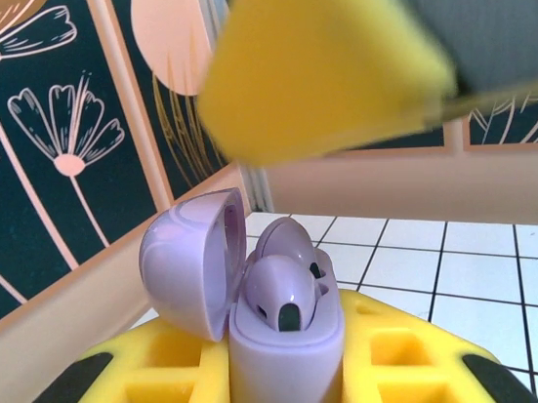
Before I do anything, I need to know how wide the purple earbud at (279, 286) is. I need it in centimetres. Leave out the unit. 1.2
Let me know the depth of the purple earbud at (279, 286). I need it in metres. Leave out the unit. 0.064
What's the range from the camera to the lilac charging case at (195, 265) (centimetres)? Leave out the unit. 6.1
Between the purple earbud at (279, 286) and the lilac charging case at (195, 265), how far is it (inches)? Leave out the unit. 0.6
